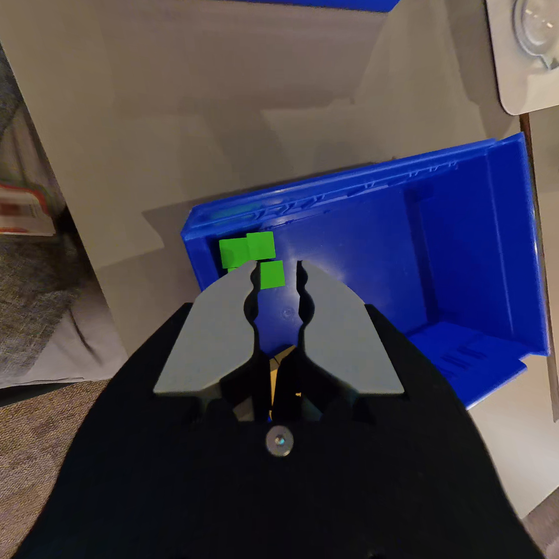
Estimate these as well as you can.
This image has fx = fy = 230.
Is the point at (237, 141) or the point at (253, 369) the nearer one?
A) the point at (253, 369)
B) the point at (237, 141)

A) the point at (253, 369)

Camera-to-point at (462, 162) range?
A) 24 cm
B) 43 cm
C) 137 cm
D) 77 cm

A) 24 cm

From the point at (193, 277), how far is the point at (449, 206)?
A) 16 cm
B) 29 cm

B) 29 cm

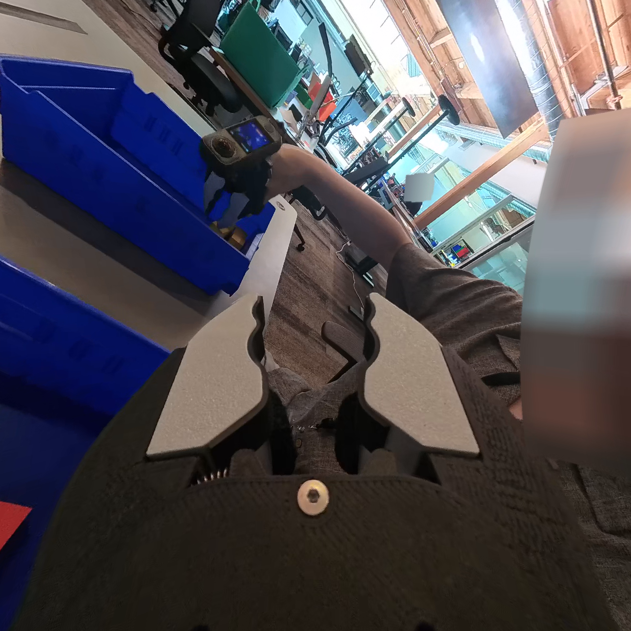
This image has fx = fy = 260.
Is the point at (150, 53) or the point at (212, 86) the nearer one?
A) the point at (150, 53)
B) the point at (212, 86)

B) the point at (212, 86)

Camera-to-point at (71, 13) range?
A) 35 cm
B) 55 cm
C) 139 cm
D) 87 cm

B) 55 cm

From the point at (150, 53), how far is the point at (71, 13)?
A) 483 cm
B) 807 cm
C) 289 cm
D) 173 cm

C) 289 cm

